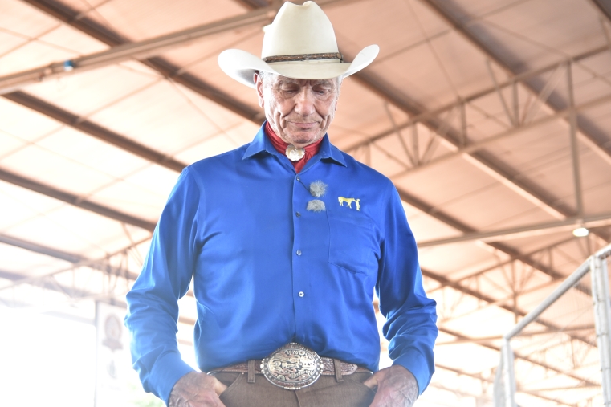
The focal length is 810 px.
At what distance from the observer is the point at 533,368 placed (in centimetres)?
443

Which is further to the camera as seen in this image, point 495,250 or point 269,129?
point 495,250

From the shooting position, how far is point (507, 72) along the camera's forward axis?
11.4 meters

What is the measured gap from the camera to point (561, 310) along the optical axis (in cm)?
389

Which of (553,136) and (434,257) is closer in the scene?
(553,136)

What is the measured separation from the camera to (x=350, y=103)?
448 inches

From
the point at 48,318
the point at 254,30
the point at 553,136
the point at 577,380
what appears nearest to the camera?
the point at 577,380

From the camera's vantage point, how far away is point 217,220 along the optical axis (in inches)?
73.7

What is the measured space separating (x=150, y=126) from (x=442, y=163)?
491 centimetres

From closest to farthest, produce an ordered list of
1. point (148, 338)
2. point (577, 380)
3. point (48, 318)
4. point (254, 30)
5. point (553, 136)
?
point (148, 338) < point (577, 380) < point (254, 30) < point (553, 136) < point (48, 318)

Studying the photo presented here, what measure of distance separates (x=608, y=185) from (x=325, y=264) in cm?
1466

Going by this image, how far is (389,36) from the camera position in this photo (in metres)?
10.1

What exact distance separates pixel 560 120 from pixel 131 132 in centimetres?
654

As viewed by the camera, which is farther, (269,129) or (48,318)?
(48,318)

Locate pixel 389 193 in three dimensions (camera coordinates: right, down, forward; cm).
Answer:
(22, -2, 208)

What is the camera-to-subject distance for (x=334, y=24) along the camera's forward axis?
378 inches

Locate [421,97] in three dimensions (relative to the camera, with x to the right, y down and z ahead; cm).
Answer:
(169, -154, 1177)

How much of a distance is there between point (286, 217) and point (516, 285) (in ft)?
59.6

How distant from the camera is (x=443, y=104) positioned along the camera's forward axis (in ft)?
39.6

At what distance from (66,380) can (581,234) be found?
42.5ft

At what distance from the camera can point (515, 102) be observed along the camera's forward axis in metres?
11.6

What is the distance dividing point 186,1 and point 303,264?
24.8ft

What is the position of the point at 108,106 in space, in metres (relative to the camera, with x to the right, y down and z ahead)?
(-2.63, -1.30, 10.80)
